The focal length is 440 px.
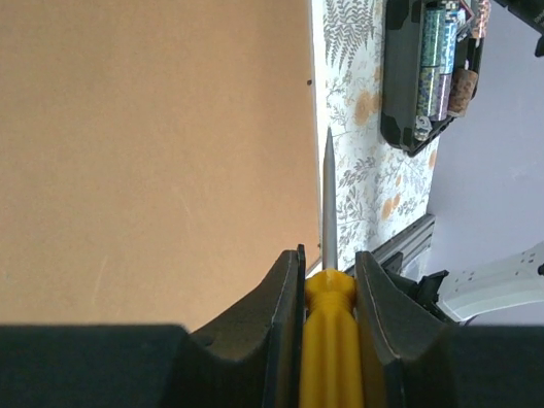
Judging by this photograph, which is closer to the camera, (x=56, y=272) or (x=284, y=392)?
(x=284, y=392)

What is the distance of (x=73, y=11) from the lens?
236mm

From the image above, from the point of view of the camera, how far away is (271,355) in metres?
0.065

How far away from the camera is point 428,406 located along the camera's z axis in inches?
1.49

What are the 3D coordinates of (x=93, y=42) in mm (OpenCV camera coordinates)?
(-93, -85, 247)

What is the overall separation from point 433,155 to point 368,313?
84.3 cm

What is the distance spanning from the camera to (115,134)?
0.889ft

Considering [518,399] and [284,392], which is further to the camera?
[284,392]

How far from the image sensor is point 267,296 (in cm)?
10.0

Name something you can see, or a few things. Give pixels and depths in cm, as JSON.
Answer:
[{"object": "screwdriver", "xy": [330, 360], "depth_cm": 9.5}]

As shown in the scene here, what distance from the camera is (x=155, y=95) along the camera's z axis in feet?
0.932

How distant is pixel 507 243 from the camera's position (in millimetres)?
901

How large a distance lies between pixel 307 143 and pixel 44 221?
24.8 cm

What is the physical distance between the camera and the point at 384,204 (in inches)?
27.82

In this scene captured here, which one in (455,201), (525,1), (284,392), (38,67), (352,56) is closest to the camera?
(284,392)

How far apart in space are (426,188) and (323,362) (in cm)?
83.8

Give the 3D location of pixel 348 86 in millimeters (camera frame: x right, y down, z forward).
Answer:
(91, -139, 513)

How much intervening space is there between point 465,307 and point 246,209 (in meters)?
0.404
